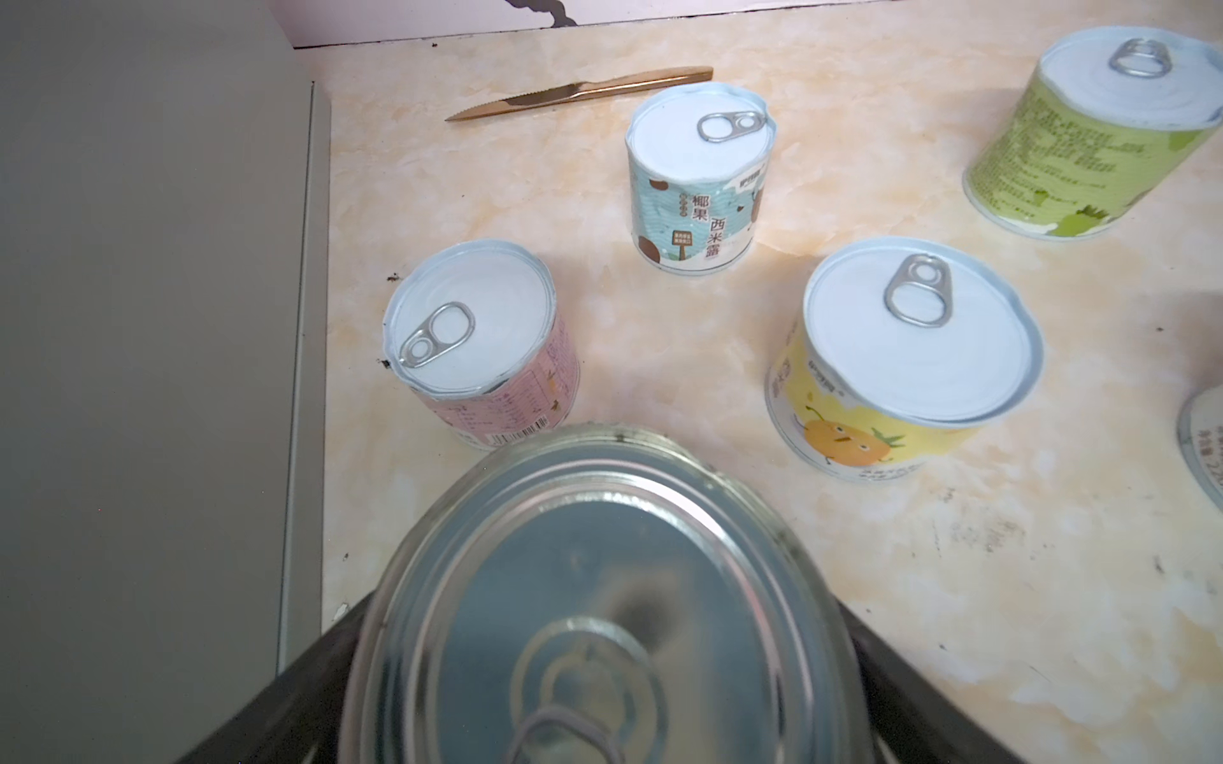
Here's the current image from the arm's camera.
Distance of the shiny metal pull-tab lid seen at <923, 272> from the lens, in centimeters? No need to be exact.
That's 16 centimeters.
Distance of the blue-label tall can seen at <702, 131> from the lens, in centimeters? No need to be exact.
That's 22 centimeters.
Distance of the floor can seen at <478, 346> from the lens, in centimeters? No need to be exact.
That's 17 centimeters.
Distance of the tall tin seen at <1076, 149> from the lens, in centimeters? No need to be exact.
That's 20 centimeters.
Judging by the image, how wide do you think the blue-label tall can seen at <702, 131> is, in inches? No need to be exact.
Best guess: 3 inches.
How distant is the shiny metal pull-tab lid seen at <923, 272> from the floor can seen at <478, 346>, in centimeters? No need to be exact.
My estimate is 17 centimeters.
